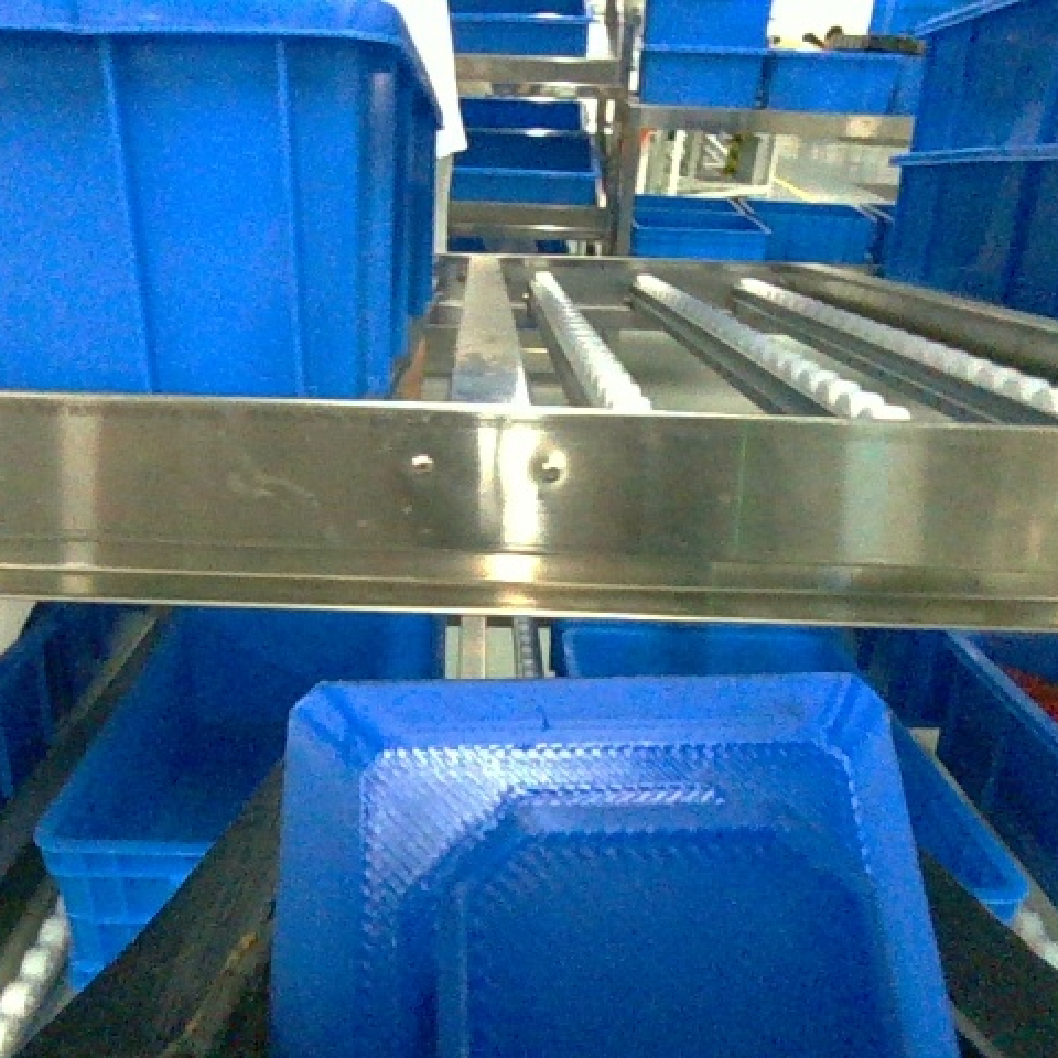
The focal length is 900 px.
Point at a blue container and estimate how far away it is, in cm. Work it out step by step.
Position in the image: (512, 854)
Edge pixels: (283, 866), (915, 866)
Apparent size = 915 - 283 = 632 px
Real size ≈ 4.4 cm
Distance = focal length × real size / apparent size = 900 × 4.4 / 632 = 6.3 cm
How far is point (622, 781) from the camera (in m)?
0.062
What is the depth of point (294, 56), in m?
0.333
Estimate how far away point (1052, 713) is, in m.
1.027
